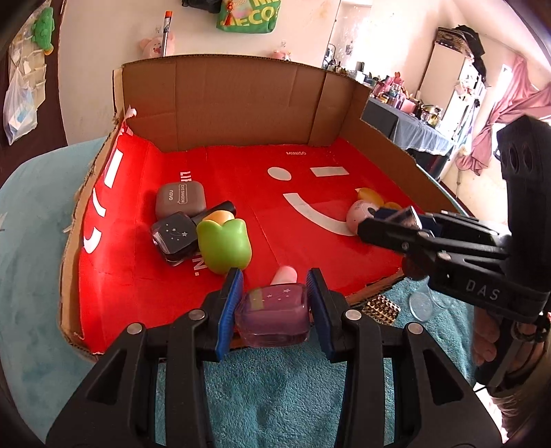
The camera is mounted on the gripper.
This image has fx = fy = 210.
nearest to cam (the spot at pixel 331,57|the spot at pixel 389,260):
The spot at pixel 389,260.
camera depth of the spot at pixel 166,257:
14.4 cm.
camera range gap the spot at pixel 286,122 over the spot at pixel 332,296:
21.2 cm.
the spot at pixel 111,188 observed depth:
15.1 cm.
estimated depth of the spot at pixel 312,312:
9.8 cm.
